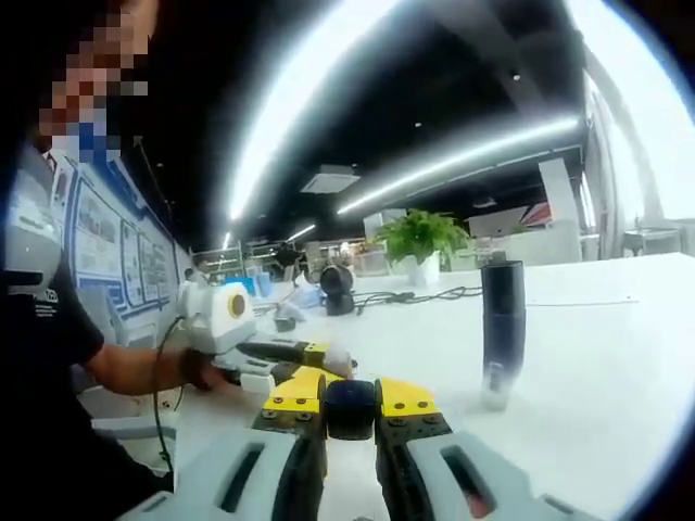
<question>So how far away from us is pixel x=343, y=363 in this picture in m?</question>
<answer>~0.19 m</answer>
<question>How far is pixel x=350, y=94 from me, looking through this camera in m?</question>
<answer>~2.02 m</answer>
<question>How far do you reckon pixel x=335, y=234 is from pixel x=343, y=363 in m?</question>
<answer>~5.41 m</answer>
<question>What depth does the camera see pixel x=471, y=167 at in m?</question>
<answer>~4.01 m</answer>
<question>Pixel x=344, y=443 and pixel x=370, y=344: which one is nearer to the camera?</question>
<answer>Pixel x=344, y=443</answer>
